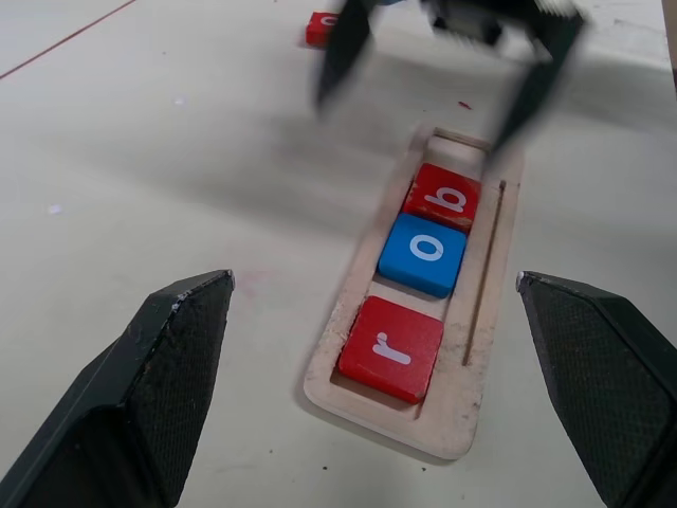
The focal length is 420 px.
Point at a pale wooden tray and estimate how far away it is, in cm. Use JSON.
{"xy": [438, 425], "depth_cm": 13.5}
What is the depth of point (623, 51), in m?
0.316
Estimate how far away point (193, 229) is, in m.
0.181
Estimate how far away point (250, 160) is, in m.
0.209
